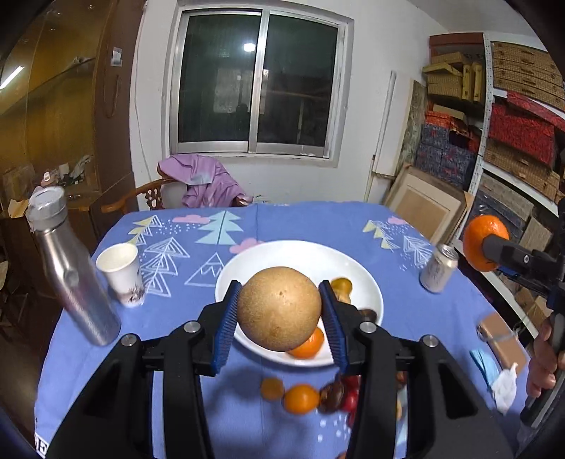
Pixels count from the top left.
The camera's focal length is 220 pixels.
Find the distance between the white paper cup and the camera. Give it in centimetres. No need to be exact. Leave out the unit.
24
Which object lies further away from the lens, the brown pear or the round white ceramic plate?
round white ceramic plate
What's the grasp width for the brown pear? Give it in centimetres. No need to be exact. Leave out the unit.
4
